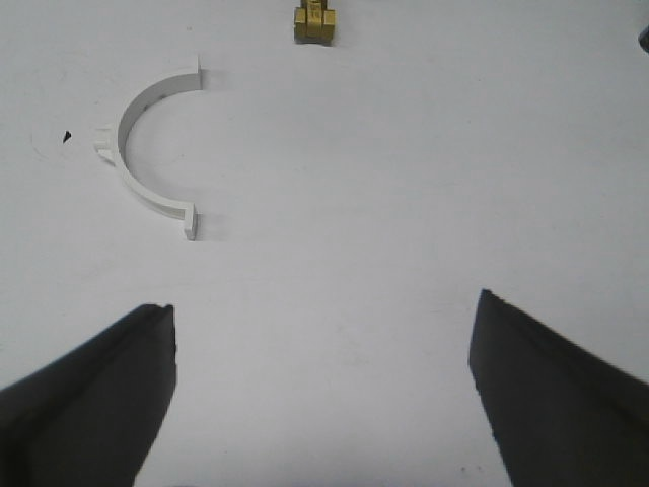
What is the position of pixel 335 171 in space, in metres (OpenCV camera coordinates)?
(0.008, -0.039, 0.392)

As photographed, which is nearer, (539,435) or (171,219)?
(539,435)

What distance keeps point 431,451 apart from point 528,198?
8.15 inches

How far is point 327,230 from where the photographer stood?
372 mm

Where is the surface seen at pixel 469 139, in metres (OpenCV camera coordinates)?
(0.120, -0.068, 0.417)

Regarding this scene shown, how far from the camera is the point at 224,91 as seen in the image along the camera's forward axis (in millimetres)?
409

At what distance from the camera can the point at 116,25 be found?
423 millimetres

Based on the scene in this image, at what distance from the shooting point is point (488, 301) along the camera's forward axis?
0.108 meters

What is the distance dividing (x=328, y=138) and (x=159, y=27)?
0.574 ft

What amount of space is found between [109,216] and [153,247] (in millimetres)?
40

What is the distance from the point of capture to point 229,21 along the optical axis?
43.8cm

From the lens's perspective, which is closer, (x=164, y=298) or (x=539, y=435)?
(x=539, y=435)

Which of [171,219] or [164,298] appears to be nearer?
[164,298]

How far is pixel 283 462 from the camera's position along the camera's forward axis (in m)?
0.307

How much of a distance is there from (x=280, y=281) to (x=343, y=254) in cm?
5.1

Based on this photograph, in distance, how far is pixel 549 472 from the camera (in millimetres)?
84

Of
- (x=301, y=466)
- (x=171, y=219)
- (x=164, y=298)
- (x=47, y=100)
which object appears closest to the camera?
(x=301, y=466)

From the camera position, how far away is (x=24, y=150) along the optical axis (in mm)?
369

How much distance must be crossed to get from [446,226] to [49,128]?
31.1 centimetres

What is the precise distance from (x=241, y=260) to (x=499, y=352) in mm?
270

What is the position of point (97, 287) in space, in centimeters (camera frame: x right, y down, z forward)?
(-15.3, 4.5, 33.6)

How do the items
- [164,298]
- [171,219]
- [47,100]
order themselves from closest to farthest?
[164,298], [171,219], [47,100]

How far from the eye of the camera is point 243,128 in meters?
0.398
